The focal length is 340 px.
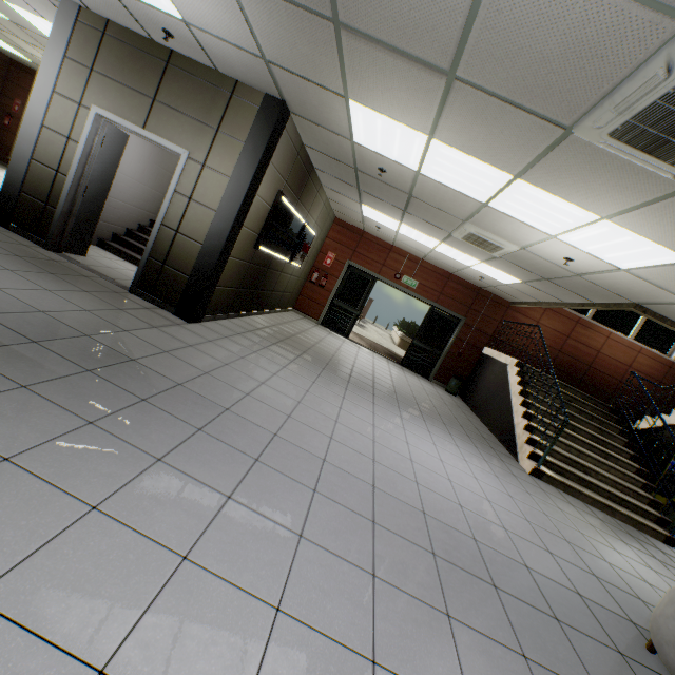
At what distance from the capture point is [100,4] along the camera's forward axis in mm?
4312

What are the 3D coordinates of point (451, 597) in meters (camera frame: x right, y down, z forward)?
(0.74, 1.68, 2.18)

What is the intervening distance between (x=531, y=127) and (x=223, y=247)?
3.80 meters

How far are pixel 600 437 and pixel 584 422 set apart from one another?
1.30 feet

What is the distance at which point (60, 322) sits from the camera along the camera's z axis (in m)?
3.18

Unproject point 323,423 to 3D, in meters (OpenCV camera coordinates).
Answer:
(-0.16, 0.97, 3.81)

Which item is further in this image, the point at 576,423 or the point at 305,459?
the point at 576,423

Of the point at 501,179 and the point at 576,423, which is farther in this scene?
the point at 576,423

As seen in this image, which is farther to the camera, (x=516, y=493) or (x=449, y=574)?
(x=516, y=493)

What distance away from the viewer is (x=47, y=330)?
2.93 m

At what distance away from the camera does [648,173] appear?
8.59 feet

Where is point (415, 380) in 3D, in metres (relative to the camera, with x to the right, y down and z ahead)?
(2.21, 1.22, 9.60)

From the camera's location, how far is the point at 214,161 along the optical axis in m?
4.67

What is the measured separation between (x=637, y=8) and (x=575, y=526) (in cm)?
529

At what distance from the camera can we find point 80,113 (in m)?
4.79

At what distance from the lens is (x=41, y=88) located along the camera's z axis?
4.79 metres

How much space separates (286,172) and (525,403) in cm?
656

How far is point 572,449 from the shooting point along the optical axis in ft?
21.6

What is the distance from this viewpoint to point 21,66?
11.2m

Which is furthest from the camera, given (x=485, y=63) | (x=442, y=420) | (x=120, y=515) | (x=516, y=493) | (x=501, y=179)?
(x=442, y=420)

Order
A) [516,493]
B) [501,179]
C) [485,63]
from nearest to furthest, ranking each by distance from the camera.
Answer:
[485,63], [501,179], [516,493]

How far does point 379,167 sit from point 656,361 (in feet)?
35.2

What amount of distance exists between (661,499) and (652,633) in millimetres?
6234
